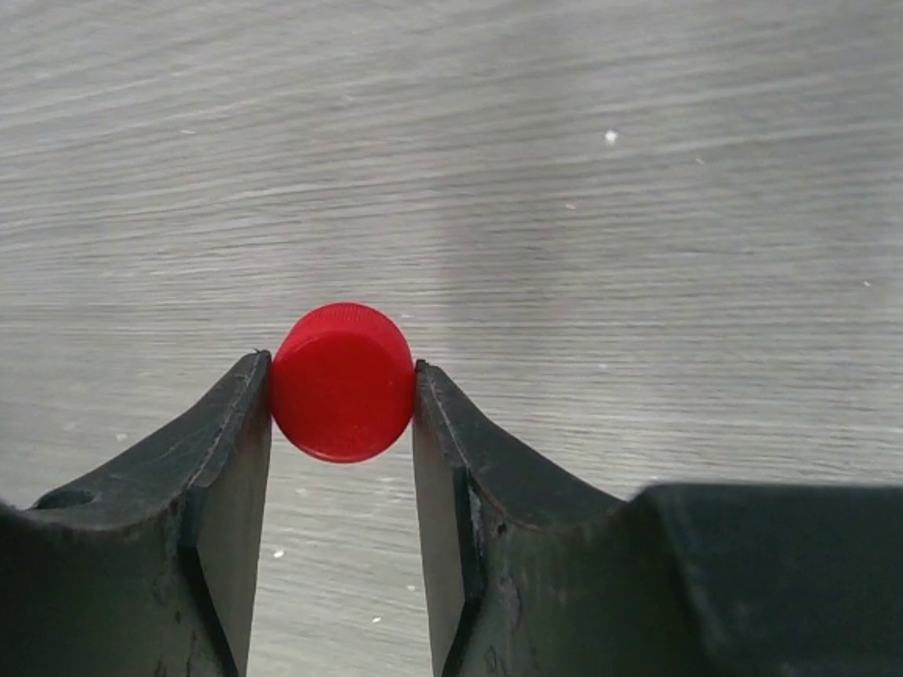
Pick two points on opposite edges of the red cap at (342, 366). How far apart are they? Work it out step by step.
Actual span ≈ 3.3 cm
Opposite edges: (342, 303), (342, 462)
Span in pixels = 462 - 303 = 159 px
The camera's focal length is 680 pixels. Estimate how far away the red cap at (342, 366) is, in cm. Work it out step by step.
Distance = focal length * actual span / span in pixels = 680 * 3.3 / 159 = 14.1 cm
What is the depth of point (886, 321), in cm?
18.6
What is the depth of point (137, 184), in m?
0.29
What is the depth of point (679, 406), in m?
0.21
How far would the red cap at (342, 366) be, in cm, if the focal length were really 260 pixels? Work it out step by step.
Distance = focal length * actual span / span in pixels = 260 * 3.3 / 159 = 5.4 cm
